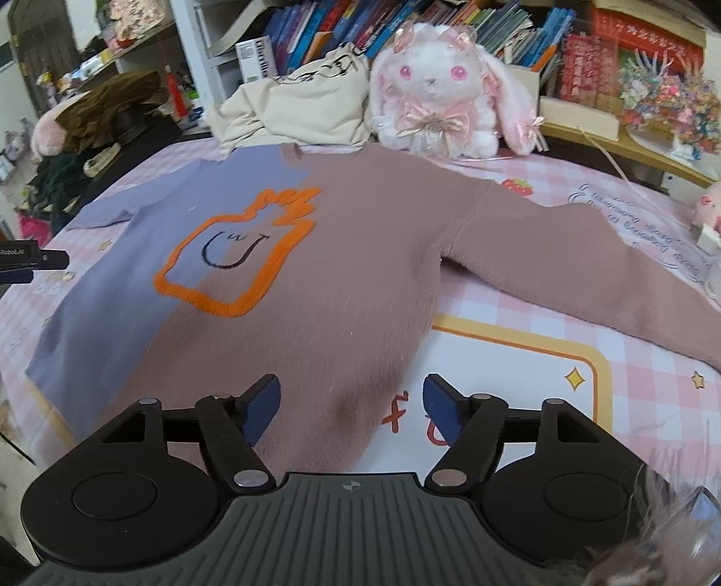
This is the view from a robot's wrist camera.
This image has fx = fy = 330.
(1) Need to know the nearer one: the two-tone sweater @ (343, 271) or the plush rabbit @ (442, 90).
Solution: The two-tone sweater
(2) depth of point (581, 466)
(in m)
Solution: 0.051 meters
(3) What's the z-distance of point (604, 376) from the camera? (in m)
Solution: 0.171 meters
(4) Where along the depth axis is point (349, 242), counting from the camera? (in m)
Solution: 0.282 meters
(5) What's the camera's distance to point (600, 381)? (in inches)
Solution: 6.7 inches
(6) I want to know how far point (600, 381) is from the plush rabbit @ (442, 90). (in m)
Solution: 0.332 meters
